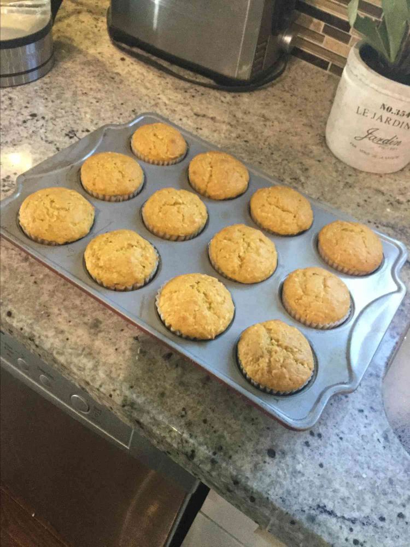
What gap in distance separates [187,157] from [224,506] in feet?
1.82

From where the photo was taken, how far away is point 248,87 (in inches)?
42.0

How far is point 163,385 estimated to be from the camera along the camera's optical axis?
0.61 metres

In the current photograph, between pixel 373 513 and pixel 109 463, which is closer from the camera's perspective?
pixel 373 513

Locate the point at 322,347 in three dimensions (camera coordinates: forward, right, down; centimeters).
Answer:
(62, 15, 10)

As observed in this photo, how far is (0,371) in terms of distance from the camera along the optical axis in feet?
2.66

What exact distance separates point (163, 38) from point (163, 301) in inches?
27.1

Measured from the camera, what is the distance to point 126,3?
3.36 feet

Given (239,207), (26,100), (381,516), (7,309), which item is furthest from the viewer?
(26,100)

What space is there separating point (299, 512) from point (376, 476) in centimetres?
11

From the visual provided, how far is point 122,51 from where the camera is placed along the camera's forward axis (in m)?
1.11

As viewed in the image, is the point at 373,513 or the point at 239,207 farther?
the point at 239,207

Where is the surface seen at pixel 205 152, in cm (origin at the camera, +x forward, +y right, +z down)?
(84, 0, -21)

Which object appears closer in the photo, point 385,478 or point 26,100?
point 385,478

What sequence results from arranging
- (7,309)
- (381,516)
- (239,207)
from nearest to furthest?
(381,516) → (7,309) → (239,207)

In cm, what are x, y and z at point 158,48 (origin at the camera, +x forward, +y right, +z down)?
(107, -10, -50)

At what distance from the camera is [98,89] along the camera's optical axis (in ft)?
3.34

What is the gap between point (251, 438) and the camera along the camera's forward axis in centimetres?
58

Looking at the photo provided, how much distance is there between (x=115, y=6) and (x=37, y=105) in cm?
30

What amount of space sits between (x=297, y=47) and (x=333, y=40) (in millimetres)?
103

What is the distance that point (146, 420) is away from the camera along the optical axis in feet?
1.94

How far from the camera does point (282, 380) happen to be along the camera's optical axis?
1.85 feet

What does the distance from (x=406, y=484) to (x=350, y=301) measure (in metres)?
0.24
